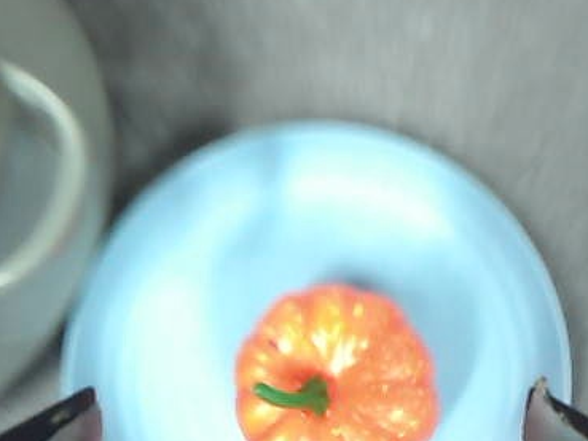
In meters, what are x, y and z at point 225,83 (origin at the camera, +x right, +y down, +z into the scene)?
(-0.032, -0.065, 0.347)

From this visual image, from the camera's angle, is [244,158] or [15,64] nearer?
[15,64]

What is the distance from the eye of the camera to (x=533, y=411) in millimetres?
125

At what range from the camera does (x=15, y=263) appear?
20.4 cm

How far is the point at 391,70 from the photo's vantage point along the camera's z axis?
0.339 m

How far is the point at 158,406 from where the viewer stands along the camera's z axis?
1.005ft

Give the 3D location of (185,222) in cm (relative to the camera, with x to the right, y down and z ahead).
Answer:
(-4.8, 0.1, 31.8)

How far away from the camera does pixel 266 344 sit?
0.837 ft

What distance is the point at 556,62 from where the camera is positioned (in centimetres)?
33.1

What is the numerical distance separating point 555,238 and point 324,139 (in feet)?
0.358

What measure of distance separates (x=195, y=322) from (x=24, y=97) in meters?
0.131

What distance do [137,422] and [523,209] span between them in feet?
0.627

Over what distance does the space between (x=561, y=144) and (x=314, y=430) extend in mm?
172

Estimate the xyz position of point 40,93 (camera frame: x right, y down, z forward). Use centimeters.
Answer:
(-7.4, -3.7, 21.6)

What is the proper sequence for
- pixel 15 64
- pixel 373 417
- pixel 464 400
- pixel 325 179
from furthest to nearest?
1. pixel 325 179
2. pixel 464 400
3. pixel 373 417
4. pixel 15 64

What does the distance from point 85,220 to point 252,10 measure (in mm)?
139

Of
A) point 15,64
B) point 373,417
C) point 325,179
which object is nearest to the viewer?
point 15,64

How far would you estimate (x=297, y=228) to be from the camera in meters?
0.322

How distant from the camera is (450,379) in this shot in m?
0.297

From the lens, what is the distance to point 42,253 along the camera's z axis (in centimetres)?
20.5

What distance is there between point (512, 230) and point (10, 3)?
19.9 centimetres

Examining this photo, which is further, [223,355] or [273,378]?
[223,355]

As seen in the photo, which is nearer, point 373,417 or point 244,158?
point 373,417
